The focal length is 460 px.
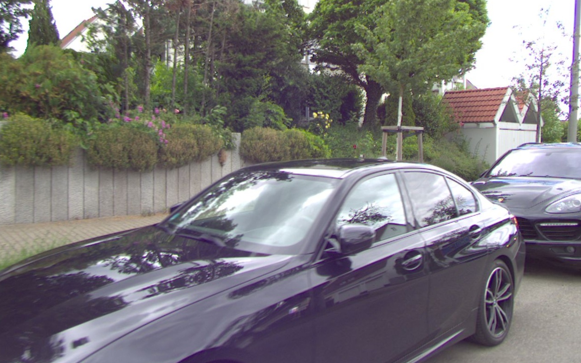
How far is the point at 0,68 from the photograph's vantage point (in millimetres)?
7440

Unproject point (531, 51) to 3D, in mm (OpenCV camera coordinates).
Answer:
(6682, -3527, 13193)

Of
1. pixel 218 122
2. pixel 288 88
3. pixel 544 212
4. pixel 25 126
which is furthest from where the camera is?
pixel 288 88

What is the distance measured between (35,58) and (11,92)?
2.34 feet

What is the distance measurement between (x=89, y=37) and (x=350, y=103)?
15.1 m

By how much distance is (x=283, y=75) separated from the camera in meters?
16.2

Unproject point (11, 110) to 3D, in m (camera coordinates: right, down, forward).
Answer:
(-4.45, -1.08, 6.91)

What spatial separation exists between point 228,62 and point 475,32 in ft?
34.6

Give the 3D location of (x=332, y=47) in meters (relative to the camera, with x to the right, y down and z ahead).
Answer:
(1.52, -4.70, 16.63)

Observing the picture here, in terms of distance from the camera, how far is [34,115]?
7532 millimetres

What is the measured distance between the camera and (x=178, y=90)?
1026 centimetres

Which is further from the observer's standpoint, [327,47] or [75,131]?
[327,47]

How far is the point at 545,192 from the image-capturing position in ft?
19.6

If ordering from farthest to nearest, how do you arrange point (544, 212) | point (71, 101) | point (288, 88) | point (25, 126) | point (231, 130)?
point (288, 88) → point (231, 130) → point (71, 101) → point (25, 126) → point (544, 212)

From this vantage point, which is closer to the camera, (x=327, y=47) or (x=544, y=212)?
(x=544, y=212)

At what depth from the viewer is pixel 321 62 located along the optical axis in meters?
18.9

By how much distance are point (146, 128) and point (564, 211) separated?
6.35 metres

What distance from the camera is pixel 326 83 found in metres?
17.3

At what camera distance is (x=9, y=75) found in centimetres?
732

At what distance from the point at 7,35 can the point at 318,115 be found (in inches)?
390

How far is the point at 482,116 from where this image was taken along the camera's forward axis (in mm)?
19027

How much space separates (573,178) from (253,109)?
640cm
